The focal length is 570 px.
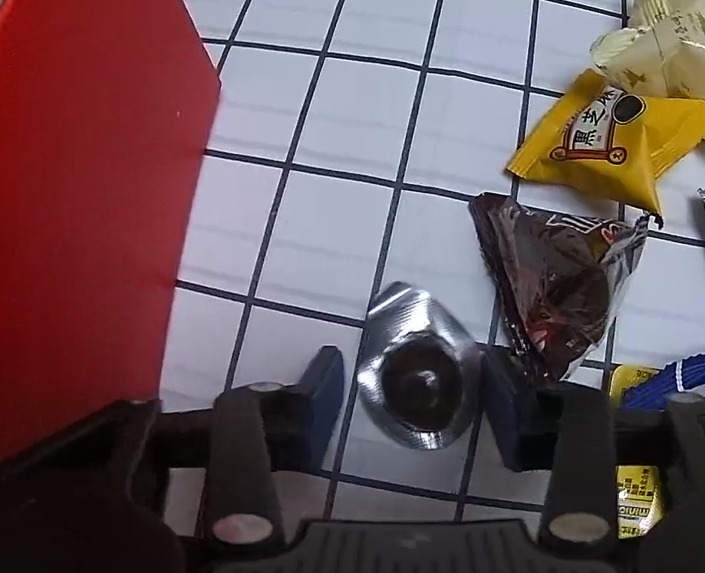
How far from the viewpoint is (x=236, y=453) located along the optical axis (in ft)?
0.273

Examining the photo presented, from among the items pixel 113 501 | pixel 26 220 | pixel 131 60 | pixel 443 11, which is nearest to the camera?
pixel 113 501

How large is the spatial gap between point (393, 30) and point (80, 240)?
0.457 ft

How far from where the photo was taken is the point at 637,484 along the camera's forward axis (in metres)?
0.145

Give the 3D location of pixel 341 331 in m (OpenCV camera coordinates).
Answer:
(-0.003, 0.014, 0.176)

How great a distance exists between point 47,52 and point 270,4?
132 mm

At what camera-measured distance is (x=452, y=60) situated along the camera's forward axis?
19.5 centimetres

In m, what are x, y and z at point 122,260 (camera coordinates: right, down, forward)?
(-0.062, -0.006, 0.145)

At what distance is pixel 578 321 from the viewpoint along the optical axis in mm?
143

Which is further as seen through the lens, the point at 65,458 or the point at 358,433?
the point at 358,433

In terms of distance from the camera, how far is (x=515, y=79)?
192mm

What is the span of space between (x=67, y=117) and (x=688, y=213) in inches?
7.53

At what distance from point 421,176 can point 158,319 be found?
0.316ft

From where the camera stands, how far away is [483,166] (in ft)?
0.607

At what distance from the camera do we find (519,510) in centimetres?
15.9

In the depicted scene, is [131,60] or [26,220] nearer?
[26,220]

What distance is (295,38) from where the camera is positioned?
20.3cm

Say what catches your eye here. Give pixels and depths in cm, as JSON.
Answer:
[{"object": "red box", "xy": [58, 189], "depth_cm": 11.2}, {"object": "foil-wrapped chocolate", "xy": [418, 388], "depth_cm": 15.9}]
